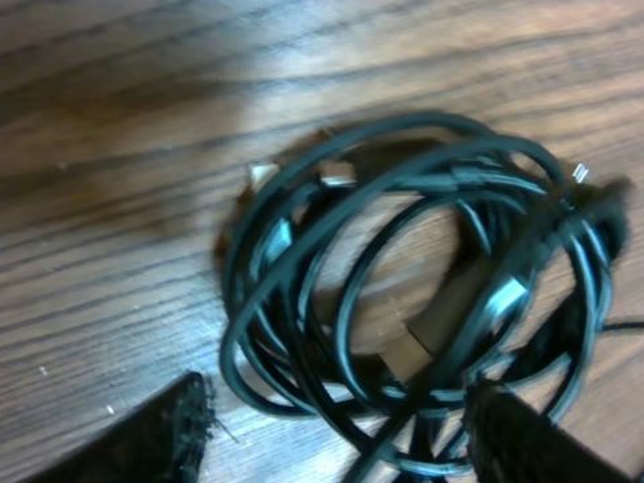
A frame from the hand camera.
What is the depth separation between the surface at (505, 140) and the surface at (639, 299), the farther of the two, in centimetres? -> 6.4 cm.
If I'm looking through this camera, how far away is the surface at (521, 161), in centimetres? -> 14.3 cm.
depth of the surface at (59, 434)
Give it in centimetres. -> 13.3 cm.
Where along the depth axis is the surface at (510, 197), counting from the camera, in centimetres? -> 12.6 cm.
